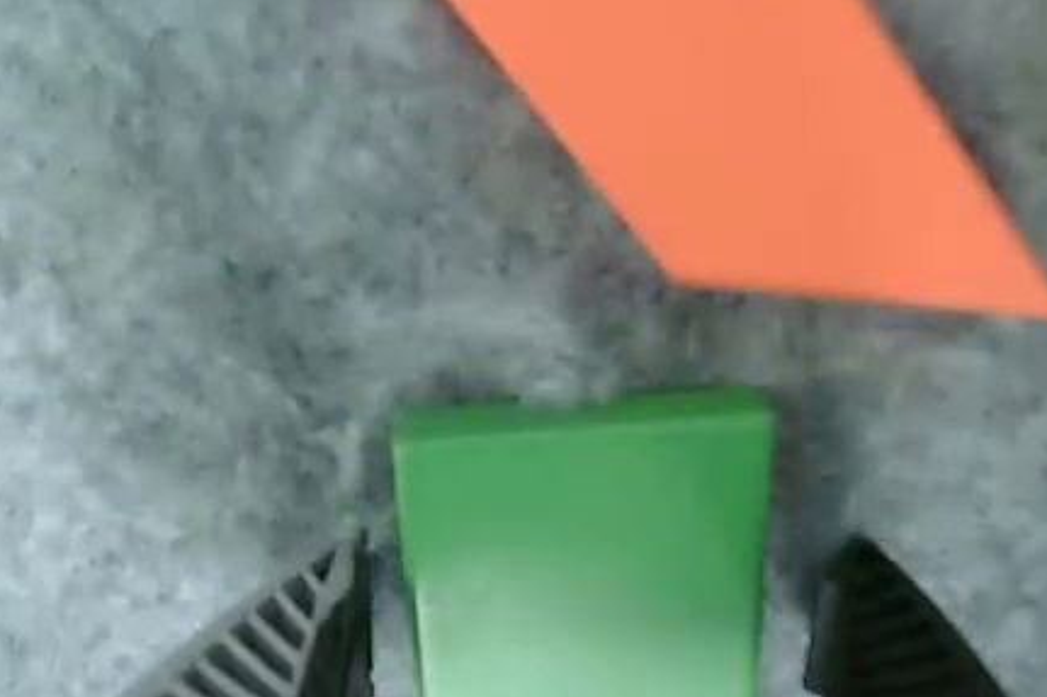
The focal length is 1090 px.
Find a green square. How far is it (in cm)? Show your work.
Position in the image: (584, 547)
Edges: (409, 578), (760, 557)
Size in the image = √((760 − 409)² + (578 − 557)²) = 352 px
Actual size ≈ 3.5 cm
Distance from the camera = focal length × actual size ÷ size in the image = 1090 × 3.5 ÷ 352 = 10.8 cm
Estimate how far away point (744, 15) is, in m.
0.087
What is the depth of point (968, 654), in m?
0.098
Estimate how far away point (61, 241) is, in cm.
10.3
